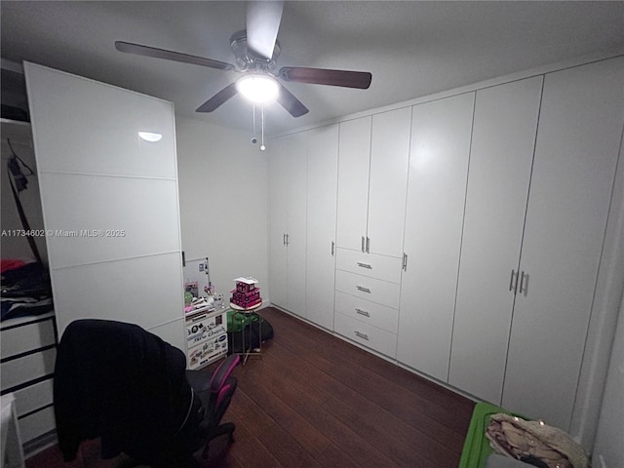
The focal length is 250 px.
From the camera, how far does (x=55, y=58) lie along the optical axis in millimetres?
1570

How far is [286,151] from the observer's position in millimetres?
3199

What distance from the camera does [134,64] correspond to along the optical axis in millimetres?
1641

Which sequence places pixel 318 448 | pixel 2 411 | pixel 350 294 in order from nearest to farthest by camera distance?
pixel 2 411 < pixel 318 448 < pixel 350 294

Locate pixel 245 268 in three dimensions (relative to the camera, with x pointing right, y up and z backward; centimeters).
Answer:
(-93, -48, -340)

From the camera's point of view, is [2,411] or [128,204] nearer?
[2,411]

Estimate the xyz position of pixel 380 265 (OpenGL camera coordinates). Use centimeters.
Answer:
(69, -32, -246)

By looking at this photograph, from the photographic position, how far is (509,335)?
1782 mm

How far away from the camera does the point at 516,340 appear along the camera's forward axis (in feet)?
5.76

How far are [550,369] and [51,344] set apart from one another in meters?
3.26

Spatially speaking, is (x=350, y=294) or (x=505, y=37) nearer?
(x=505, y=37)

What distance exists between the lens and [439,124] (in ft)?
6.59

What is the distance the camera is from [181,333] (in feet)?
7.02

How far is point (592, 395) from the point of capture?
1.51 m

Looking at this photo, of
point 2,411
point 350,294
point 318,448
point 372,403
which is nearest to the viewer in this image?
point 2,411

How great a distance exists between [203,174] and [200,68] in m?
1.39

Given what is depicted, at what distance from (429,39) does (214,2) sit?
1109mm

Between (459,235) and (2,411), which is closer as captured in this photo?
(2,411)

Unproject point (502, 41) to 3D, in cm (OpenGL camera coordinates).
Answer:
(104, 105, -134)

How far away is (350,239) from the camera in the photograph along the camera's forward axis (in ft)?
8.75

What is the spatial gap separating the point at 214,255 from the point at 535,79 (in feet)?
10.9

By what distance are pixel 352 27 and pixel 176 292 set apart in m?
2.22

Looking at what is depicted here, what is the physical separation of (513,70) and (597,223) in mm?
1107
